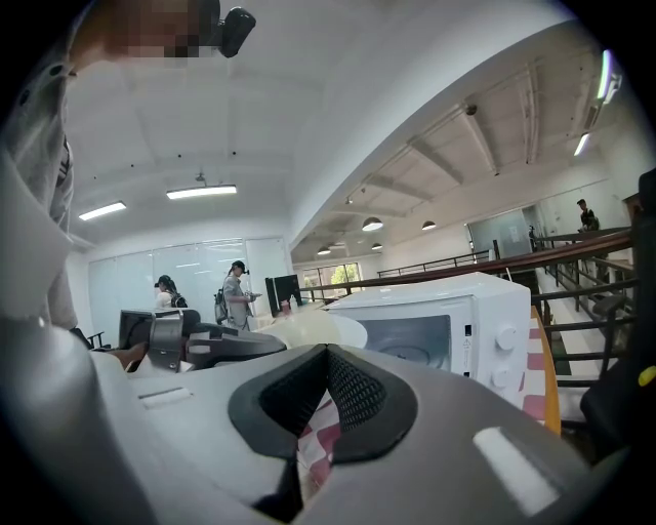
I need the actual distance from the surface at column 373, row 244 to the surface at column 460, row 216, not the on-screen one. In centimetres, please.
~319.1 cm.
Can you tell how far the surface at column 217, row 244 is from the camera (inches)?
~119.9 in.
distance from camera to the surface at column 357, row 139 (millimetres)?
~1416 mm.
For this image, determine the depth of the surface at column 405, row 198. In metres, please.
~4.621 m.
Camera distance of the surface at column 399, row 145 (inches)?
~45.5 in.
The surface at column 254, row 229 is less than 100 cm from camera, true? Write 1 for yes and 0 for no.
0
